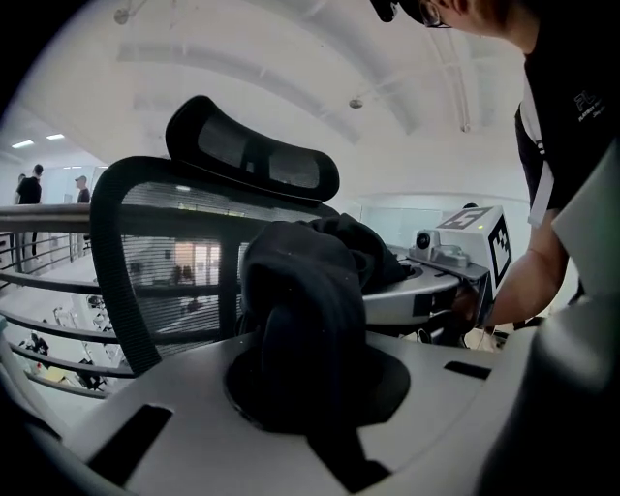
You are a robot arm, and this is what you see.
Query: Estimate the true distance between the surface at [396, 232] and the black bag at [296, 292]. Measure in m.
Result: That's roughly 4.931m.
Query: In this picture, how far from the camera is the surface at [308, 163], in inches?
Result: The camera is 12.7in from the surface at [308, 163].
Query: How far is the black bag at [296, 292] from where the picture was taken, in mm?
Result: 72mm from the camera.
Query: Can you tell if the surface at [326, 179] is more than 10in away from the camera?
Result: yes
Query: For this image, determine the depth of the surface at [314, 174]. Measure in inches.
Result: The depth is 13.1in.
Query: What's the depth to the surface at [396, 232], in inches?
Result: It's about 164.5in away.
